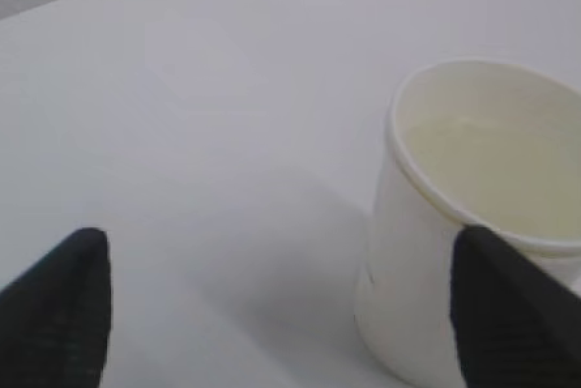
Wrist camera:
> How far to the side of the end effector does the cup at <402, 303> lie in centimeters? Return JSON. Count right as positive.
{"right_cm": 3.6}
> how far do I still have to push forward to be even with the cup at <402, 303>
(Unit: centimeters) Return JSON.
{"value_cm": 5.6}
